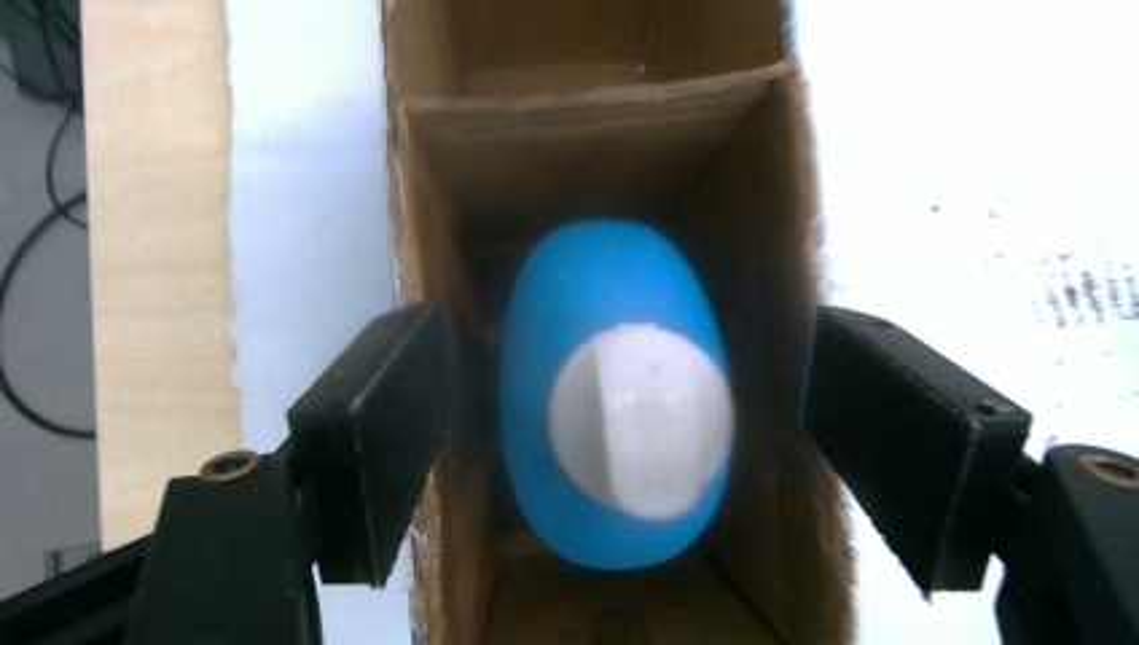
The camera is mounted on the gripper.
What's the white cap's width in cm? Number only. 3.2
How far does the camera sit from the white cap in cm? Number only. 9.5
